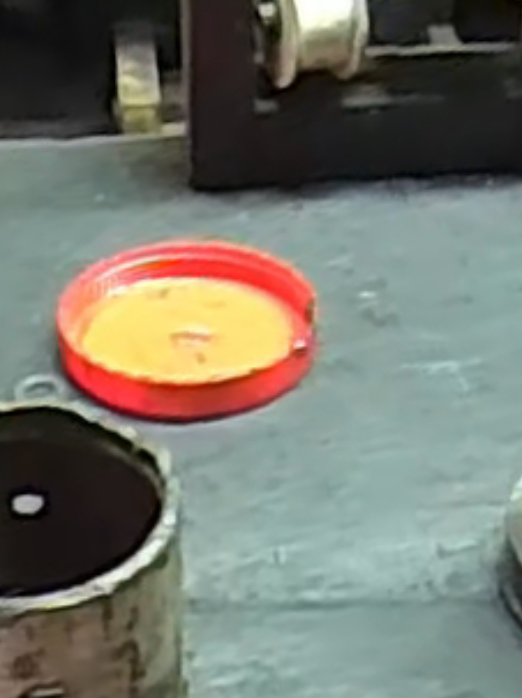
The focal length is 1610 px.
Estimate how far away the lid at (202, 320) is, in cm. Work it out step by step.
Opposite edges: (55, 331), (317, 331)
True span ≈ 9.3 cm
Span in the image = 317 - 55 = 262 px
Distance = focal length * true span / span in the image = 1610 * 9.3 / 262 = 57.1 cm
